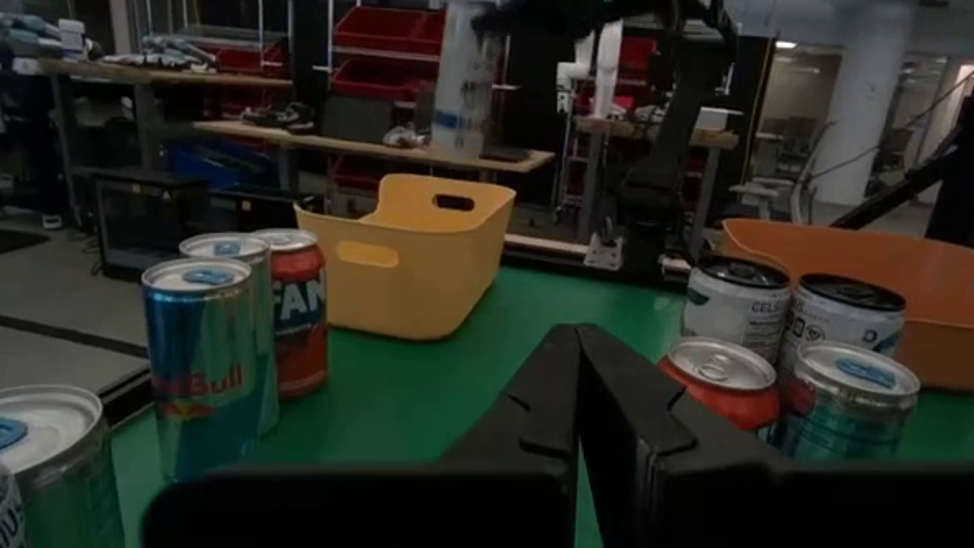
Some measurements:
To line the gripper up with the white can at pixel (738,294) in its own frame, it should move 110 millimetres right and 65 millimetres down.
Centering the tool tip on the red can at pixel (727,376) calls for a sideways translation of 91 millimetres right.
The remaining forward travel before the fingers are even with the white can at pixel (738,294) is 176 millimetres.
